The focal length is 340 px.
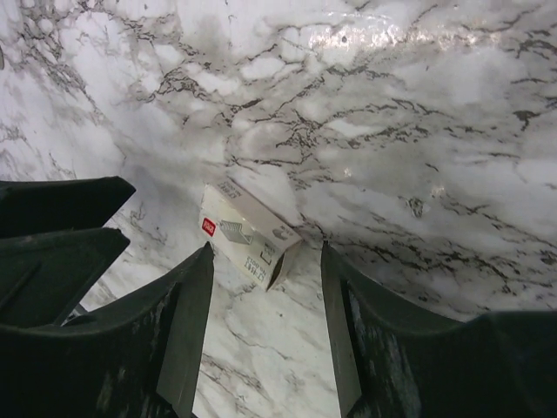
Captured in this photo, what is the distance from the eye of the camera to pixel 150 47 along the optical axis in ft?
0.622

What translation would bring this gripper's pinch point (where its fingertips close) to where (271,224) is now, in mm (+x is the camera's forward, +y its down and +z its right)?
(14, -13, 2)

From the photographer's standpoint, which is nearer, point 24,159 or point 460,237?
point 460,237

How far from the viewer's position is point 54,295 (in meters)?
0.151

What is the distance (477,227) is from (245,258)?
102 mm

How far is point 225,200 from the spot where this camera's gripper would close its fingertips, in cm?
3.8

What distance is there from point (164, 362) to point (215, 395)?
233 mm

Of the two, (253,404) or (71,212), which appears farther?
(253,404)

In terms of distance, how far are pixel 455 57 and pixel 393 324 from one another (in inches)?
3.23

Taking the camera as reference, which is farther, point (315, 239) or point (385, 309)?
point (315, 239)

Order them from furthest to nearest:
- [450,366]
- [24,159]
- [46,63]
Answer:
[24,159], [46,63], [450,366]

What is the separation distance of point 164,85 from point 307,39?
0.100m

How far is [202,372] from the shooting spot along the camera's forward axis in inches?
11.28

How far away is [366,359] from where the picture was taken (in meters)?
0.073

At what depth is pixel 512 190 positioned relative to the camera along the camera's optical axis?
103 millimetres

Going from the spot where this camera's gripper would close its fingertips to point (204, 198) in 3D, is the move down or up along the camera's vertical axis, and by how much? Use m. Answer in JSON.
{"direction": "up", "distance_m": 0.026}

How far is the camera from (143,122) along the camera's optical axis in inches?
8.62

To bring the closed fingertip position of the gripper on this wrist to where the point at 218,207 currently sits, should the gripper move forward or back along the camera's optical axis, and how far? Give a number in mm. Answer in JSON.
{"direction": "forward", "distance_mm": 22}

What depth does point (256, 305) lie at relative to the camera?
206mm

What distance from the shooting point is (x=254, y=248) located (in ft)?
0.538

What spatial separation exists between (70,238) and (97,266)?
17mm

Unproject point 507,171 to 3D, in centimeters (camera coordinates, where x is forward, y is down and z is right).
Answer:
(10.2, -1.2, 6.9)

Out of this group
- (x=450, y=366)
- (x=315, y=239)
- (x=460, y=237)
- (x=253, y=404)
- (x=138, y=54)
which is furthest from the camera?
(x=253, y=404)

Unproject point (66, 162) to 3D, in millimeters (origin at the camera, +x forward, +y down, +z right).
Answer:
(326, -47, -206)

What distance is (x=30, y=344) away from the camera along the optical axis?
0.043 m

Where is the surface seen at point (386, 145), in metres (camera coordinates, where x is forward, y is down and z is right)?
(0.124, -0.024, 0.038)

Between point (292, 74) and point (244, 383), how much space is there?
8.41 inches
